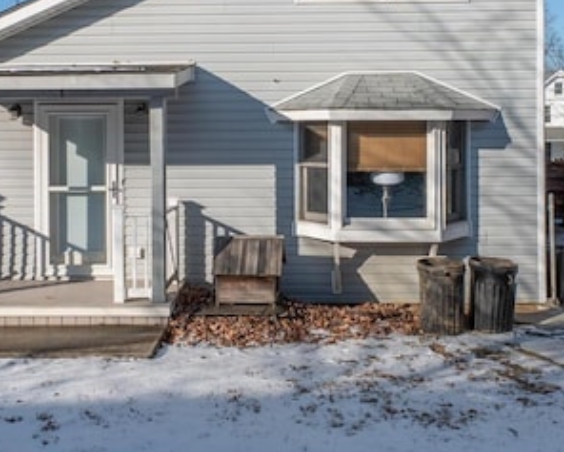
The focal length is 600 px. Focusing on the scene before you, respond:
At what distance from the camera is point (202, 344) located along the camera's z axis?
661 cm

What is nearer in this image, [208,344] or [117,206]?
[208,344]

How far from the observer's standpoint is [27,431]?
4.83 meters

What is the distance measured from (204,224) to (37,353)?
8.29 feet

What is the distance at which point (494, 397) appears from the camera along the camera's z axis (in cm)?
533

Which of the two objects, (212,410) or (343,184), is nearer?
(212,410)

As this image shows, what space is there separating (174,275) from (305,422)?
3.38 metres

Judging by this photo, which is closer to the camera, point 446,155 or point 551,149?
point 446,155

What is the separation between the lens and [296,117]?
737 cm

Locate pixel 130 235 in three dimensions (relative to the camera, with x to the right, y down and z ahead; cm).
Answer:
(-191, 9, 766)

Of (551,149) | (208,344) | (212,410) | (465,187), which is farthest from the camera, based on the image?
(551,149)

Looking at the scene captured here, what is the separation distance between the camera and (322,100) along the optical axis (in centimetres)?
722

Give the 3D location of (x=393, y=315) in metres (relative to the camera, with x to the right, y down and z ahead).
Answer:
(1.36, 1.05, 7.50)

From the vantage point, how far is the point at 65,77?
650cm

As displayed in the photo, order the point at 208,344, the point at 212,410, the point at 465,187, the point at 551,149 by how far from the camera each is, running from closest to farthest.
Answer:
the point at 212,410
the point at 208,344
the point at 465,187
the point at 551,149

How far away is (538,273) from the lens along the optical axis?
25.9ft

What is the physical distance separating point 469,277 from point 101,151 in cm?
494

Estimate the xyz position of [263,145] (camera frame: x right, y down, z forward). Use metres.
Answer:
(-0.23, -1.06, 7.71)

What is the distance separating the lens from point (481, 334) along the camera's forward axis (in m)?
6.90

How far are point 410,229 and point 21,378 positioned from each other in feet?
14.7

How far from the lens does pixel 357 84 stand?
24.0 feet

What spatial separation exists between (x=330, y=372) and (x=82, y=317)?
297cm

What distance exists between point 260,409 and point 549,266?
4.72 m
